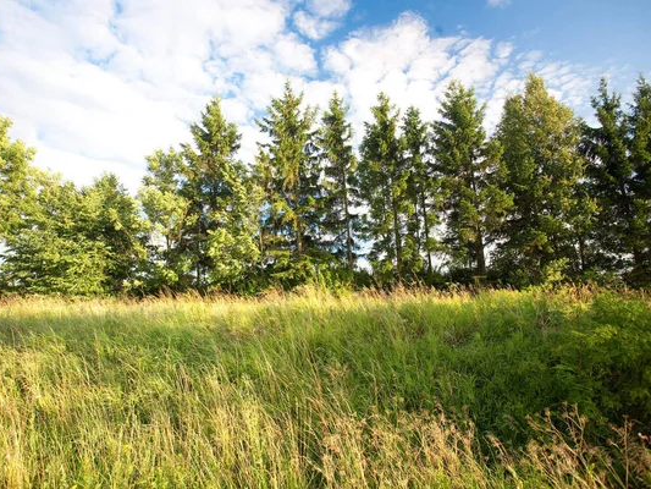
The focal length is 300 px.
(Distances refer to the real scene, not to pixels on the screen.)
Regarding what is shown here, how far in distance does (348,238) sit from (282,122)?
9.95 metres

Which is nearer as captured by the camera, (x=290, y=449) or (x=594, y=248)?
(x=290, y=449)

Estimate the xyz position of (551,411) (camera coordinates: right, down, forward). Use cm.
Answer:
(205, 152, 280)

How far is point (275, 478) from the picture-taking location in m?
2.31

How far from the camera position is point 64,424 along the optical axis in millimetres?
3131

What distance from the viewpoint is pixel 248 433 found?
2.81 metres

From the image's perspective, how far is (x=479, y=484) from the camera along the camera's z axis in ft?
7.45

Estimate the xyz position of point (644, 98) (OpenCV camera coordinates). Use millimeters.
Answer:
(18751, -8613, 18371)

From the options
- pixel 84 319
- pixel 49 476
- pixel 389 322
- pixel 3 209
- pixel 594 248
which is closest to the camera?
pixel 49 476

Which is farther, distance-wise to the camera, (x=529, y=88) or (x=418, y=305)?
(x=529, y=88)

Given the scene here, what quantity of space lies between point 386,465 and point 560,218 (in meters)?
20.8

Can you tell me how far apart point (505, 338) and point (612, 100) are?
2327 cm

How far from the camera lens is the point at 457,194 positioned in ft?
69.6

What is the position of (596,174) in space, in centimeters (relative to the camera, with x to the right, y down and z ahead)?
(1643, -427, 1881)

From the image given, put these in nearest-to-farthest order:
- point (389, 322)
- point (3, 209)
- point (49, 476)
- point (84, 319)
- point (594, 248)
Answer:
point (49, 476)
point (389, 322)
point (84, 319)
point (594, 248)
point (3, 209)

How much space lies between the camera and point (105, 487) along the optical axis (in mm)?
2359

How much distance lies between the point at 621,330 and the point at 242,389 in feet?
13.0

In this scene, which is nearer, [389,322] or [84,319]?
[389,322]

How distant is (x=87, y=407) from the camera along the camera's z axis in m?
3.34

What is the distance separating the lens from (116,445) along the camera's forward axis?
2695mm

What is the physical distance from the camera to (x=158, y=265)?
68.4ft

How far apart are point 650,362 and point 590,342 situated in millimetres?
420

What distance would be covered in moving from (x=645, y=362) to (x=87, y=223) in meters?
30.8
